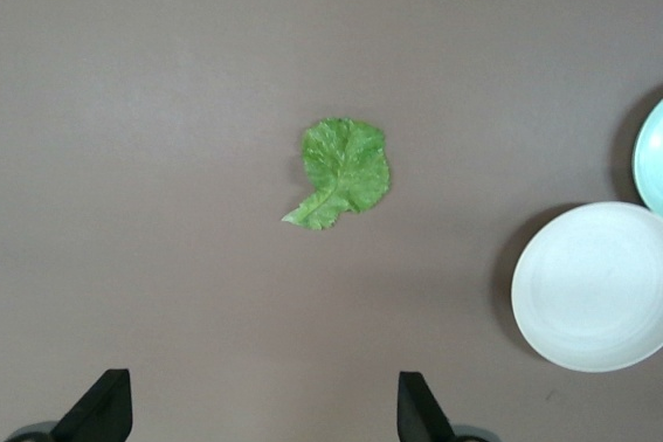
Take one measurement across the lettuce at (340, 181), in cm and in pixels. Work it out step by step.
Real size ≈ 14.3 cm
Edges: (329, 226), (356, 121)
Size in the image = √((356 - 329)² + (226 - 121)²) = 108 px
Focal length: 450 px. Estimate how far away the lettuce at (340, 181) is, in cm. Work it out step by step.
Distance = focal length × real size / size in the image = 450 × 14.3 / 108 = 59.6 cm
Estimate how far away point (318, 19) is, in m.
0.58
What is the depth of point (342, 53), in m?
0.58
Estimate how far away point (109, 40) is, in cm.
59.7
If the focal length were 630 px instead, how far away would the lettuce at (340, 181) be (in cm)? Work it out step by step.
Distance = focal length × real size / size in the image = 630 × 14.3 / 108 = 83.4 cm
